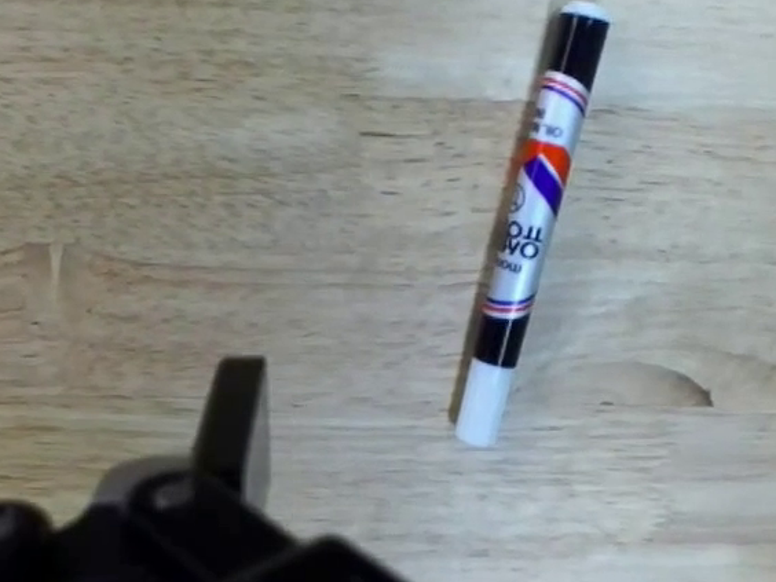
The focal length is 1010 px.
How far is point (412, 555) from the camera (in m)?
0.357
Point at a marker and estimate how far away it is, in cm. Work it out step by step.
Pixel: (535, 204)
Opposite edges: (464, 442), (585, 1)
Size in pixels = √((585 − 464)² + (442 − 1)²) = 457 px
Real size ≈ 14.6 cm
Distance from the camera = focal length × real size ÷ size in pixels = 1010 × 14.6 ÷ 457 = 32.3 cm
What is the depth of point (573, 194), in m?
0.335
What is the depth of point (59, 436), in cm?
34.0
